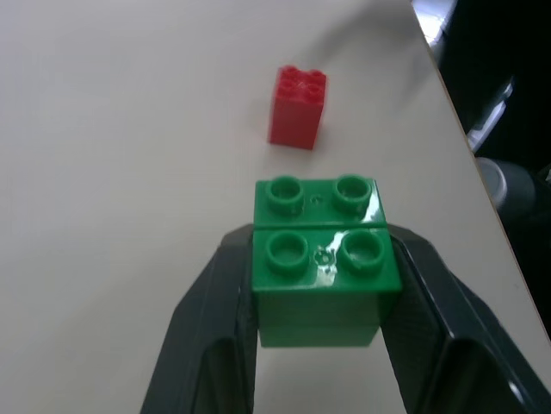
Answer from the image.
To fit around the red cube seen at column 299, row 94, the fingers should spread 30 millimetres.
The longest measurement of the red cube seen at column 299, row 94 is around 47 millimetres.
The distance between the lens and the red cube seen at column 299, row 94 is 203 millimetres.
